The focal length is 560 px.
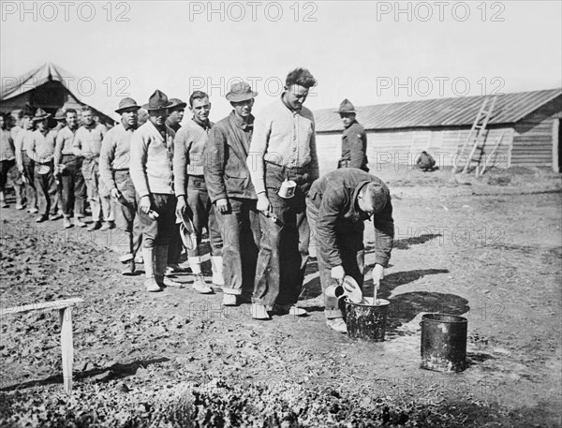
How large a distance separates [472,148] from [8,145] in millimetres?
19300

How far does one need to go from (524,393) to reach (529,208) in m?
12.3

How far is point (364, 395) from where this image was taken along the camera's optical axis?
405 centimetres

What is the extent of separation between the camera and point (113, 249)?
9.70m

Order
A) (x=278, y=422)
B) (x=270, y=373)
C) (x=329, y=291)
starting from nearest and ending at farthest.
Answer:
(x=278, y=422)
(x=270, y=373)
(x=329, y=291)

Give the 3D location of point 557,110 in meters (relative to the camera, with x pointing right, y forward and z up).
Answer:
(12.94, 26.38, 4.86)

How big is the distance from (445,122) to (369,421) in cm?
2635

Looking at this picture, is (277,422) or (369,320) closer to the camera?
(277,422)

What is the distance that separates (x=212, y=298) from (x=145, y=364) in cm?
207

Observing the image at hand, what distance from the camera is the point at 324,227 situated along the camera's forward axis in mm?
5254

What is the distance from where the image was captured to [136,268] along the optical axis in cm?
837

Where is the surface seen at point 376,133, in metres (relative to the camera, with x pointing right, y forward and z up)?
(5.39, 31.97, 4.56)

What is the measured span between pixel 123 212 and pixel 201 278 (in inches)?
67.4

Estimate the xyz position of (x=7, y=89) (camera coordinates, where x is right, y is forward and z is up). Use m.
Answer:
(-8.38, 17.27, 3.81)

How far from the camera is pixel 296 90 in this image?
570 centimetres

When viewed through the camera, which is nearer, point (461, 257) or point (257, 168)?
point (257, 168)

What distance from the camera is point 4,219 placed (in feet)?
40.2

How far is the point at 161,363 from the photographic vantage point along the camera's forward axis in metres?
4.68

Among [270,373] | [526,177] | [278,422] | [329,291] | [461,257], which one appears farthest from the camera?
[526,177]

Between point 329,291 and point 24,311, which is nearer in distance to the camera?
point 24,311

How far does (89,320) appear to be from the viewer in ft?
19.1

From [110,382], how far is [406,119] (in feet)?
94.3

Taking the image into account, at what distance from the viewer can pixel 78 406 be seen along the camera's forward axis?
3.73 m
